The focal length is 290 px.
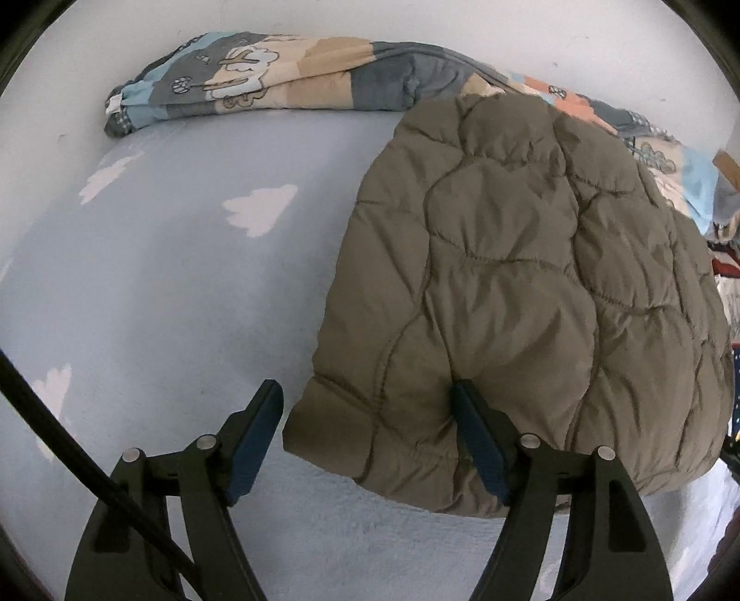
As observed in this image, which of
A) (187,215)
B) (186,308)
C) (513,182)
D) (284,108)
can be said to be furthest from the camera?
(284,108)

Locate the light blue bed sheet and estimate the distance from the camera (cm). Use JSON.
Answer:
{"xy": [162, 301], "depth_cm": 18.7}

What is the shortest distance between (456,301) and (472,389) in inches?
1.57

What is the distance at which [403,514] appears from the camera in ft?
0.422

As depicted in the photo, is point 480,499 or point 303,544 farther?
point 303,544

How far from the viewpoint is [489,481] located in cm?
6.8

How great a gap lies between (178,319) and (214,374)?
0.189 ft

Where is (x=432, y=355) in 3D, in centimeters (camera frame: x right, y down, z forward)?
(2.7, 1.9, 11.4)

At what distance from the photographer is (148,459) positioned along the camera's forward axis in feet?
0.198

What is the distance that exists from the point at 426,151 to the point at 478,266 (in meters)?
0.098

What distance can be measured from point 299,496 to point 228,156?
38.5 cm

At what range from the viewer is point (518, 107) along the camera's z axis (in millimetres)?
157

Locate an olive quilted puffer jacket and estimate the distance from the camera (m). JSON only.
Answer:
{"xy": [509, 278], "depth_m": 0.121}

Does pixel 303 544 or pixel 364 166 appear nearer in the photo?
pixel 303 544

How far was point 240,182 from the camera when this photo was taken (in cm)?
27.3

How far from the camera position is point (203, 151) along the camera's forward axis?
0.317 meters

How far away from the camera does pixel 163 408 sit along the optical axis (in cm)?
14.5

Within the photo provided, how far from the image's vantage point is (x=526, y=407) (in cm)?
10.4

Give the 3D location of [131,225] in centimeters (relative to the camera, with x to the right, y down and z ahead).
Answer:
(-27.0, -9.5, 23.1)

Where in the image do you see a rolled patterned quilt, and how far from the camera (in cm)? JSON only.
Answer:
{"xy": [301, 79], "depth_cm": 34.9}
